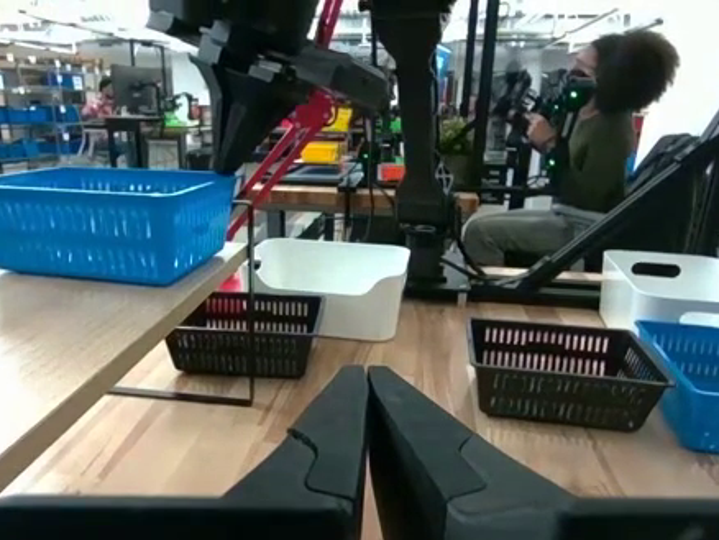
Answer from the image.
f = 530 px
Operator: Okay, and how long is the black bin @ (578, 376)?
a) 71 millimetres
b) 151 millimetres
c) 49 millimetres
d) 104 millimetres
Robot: b)
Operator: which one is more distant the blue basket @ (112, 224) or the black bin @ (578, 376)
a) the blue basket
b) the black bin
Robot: b)
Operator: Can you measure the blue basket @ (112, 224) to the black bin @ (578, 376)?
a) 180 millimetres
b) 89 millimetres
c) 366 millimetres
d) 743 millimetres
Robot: c)
